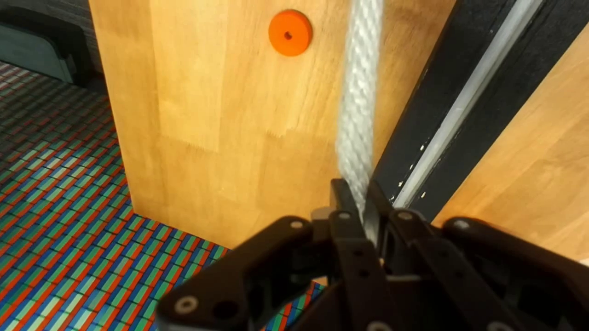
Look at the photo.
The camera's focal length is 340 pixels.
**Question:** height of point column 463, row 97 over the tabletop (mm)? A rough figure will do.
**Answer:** 56

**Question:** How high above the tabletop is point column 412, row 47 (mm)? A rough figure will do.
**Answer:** 0

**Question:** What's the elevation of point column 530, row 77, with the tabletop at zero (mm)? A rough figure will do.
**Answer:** 56

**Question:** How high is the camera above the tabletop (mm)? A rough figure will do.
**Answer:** 286

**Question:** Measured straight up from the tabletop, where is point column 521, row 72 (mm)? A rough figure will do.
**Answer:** 56

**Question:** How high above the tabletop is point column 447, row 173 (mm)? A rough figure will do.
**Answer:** 58

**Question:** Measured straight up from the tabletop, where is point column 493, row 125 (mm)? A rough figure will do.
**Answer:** 56

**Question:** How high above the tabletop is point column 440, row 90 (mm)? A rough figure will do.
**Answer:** 57

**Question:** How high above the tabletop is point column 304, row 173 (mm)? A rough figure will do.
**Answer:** 0

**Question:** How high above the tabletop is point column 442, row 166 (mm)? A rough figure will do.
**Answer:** 57

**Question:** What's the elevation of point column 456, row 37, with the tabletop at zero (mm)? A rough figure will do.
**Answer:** 55

